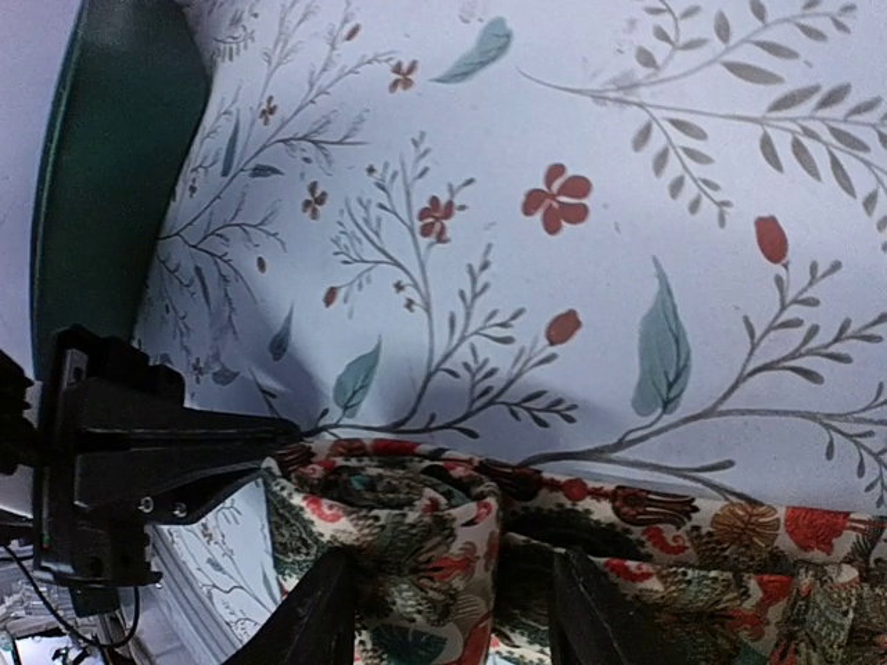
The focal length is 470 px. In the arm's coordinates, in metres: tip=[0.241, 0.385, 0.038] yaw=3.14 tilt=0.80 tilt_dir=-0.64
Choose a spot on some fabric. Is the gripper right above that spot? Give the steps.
Fabric: pixel (451, 534)
Where the gripper would land: (452, 571)
Error right in the image ≈ 0.003 m
Error up in the image ≈ 0.011 m
Image right, in the arm's axes = (cos(yaw), sin(yaw)) = (cos(3.14), sin(3.14)) = (-1.000, 0.002)
Image up, in the arm's axes = (-sin(yaw), cos(yaw)) = (-0.002, -1.000)
Move = error right · image right + error up · image up = 0.003 · (-1.000, 0.002) + 0.011 · (-0.002, -1.000) = (-0.003, -0.011) m
New position = tip + move = (0.241, 0.385) + (-0.003, -0.011) = (0.238, 0.374) m
Length of the move = √((-0.003)² + (-0.011)²) = 0.011 m
Lined up (within 0.02 m)? 0.011 < 0.02, so yes
